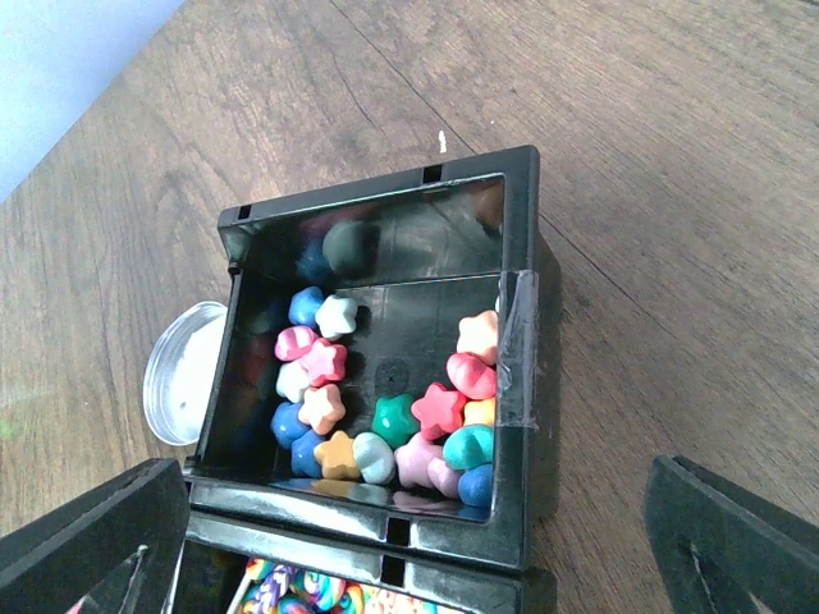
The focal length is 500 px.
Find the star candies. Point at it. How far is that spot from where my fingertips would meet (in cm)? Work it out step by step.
Where the fingertips would meet: pixel (415, 487), depth ≈ 9.5 cm
Star candies: pixel (384, 409), depth ≈ 22.2 cm
Ahead = object depth - fingertip depth = 22.2 - 9.5 = 12.7 cm
Right of the fingertips ≈ -1.2 cm
Down from the fingertips ≈ 1.1 cm
Distance = √(ahead² + right² + down²) = √(12.7² + (-1.2)² + 1.1²) = 12.8 cm
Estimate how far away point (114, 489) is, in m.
0.08
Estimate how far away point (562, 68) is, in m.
0.25
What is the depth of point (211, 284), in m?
0.33
